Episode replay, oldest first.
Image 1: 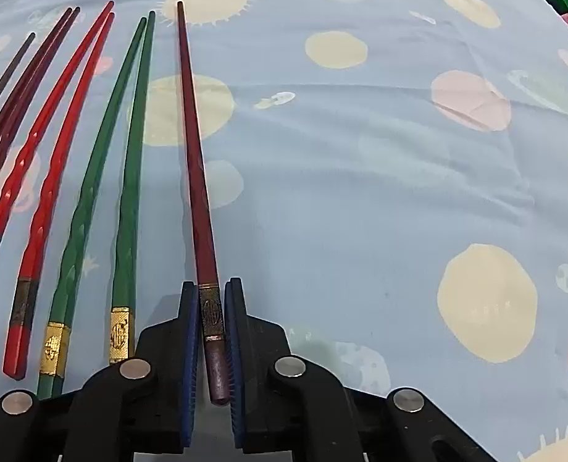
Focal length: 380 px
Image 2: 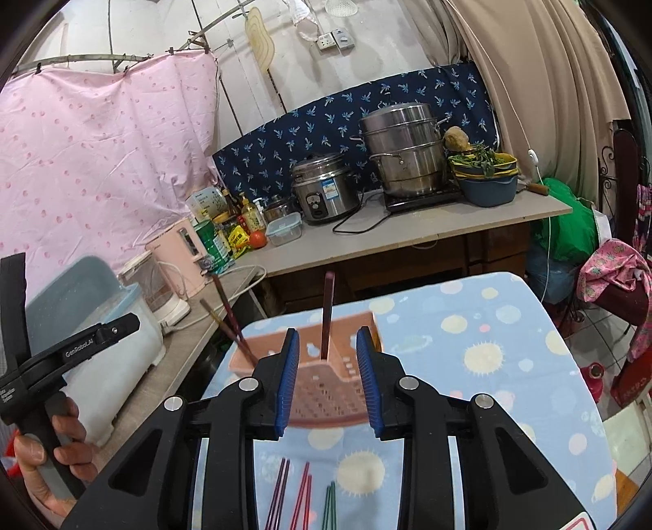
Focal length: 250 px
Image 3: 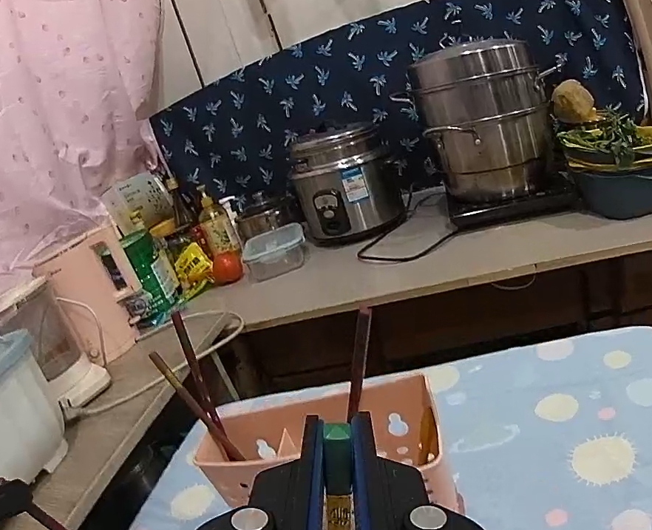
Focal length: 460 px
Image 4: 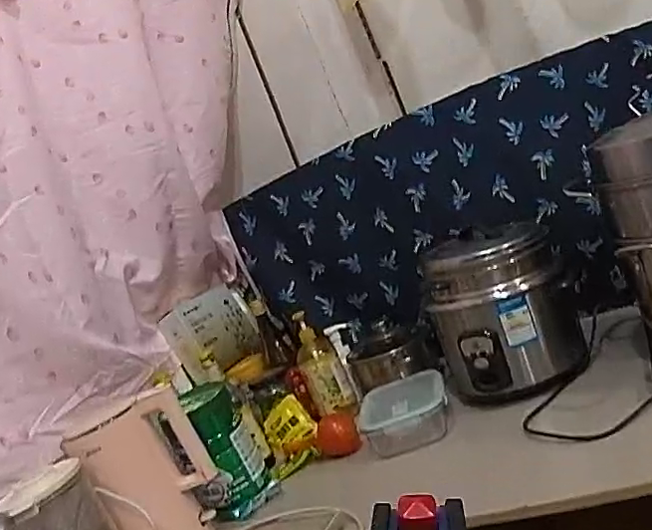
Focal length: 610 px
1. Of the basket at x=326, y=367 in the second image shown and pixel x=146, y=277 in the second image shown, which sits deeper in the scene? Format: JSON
{"value": "pixel x=146, y=277 in the second image shown"}
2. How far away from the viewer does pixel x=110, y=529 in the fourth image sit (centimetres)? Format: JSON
{"value_cm": 72.0}
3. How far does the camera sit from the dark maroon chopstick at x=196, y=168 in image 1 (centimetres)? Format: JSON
{"value_cm": 15.3}
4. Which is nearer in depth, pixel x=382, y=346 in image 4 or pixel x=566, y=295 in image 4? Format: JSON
{"value": "pixel x=566, y=295 in image 4"}
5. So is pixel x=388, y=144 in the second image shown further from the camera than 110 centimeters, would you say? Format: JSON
{"value": false}
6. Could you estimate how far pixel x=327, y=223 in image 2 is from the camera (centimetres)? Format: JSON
{"value_cm": 100.8}
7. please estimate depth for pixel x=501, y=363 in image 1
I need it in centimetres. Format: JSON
{"value_cm": 11.8}
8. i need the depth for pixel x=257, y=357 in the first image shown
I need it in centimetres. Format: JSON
{"value_cm": 8.0}
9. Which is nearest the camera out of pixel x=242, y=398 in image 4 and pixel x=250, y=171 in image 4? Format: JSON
{"value": "pixel x=242, y=398 in image 4"}
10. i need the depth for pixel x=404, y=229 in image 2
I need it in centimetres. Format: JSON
{"value_cm": 71.8}
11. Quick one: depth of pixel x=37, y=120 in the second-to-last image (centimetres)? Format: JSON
{"value_cm": 93.7}
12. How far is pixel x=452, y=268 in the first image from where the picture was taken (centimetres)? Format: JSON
{"value_cm": 13.5}
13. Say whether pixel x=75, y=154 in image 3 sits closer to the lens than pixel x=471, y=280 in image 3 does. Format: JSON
{"value": false}
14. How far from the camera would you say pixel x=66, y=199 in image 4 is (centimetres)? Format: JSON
{"value_cm": 109.0}
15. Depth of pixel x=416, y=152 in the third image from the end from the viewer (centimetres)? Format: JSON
{"value_cm": 71.9}
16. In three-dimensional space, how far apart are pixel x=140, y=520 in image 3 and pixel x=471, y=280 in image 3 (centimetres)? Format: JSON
{"value_cm": 60.2}
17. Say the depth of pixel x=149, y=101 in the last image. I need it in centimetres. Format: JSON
{"value_cm": 122.5}
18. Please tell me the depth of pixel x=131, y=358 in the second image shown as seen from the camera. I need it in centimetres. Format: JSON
{"value_cm": 39.8}
